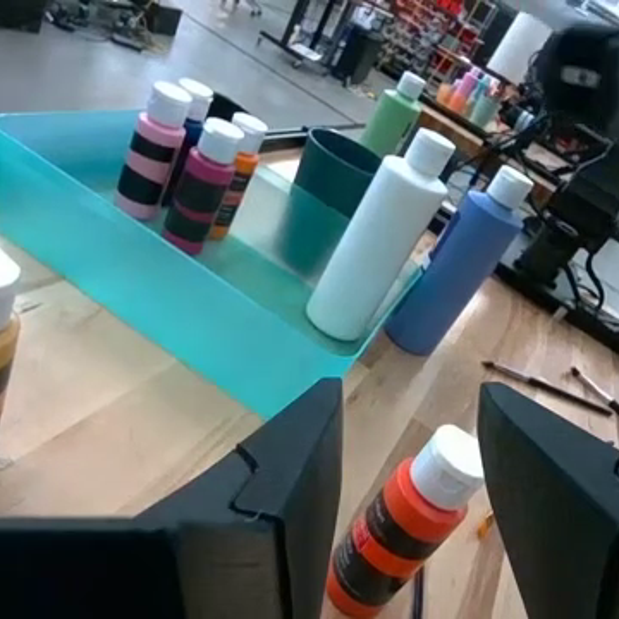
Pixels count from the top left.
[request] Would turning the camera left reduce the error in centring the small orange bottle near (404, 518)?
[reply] No.
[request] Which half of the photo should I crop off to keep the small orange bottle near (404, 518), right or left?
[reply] Left.
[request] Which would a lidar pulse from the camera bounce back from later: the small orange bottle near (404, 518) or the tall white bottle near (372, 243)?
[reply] The tall white bottle.
